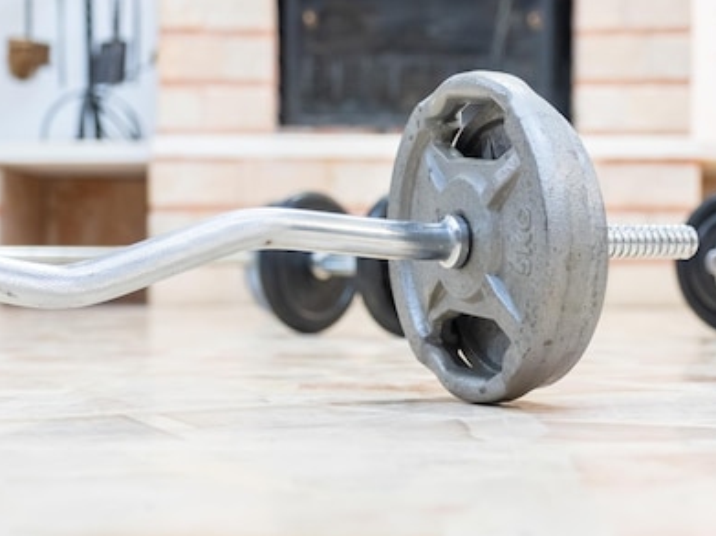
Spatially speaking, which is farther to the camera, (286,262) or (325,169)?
(325,169)

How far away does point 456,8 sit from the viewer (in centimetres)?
338

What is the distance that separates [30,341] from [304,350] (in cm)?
47

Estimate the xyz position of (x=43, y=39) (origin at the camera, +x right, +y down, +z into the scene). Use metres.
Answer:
(-0.91, -0.67, 3.70)

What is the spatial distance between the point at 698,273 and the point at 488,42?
160 centimetres

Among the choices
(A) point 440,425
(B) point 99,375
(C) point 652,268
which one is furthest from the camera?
(C) point 652,268

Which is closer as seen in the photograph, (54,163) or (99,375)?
(99,375)

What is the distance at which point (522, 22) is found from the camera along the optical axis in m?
3.36

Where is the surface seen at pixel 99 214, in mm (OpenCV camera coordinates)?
(-757, -156, 3725)

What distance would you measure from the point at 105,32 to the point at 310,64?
673 millimetres

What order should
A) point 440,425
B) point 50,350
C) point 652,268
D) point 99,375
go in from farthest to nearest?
point 652,268, point 50,350, point 99,375, point 440,425

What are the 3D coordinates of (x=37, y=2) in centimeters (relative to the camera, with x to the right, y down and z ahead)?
(-93, -77, 370)

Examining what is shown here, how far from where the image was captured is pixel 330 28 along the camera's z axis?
133 inches

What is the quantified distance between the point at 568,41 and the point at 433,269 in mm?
2549

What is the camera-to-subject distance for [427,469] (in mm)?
748

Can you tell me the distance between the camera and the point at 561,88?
3470 millimetres

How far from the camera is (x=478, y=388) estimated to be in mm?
1037

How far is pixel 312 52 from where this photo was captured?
339 cm

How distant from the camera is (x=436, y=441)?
2.81 ft

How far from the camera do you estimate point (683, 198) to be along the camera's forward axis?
3.09 m

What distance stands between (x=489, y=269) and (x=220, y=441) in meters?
0.26

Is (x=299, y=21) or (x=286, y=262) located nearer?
(x=286, y=262)

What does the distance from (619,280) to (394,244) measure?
217cm
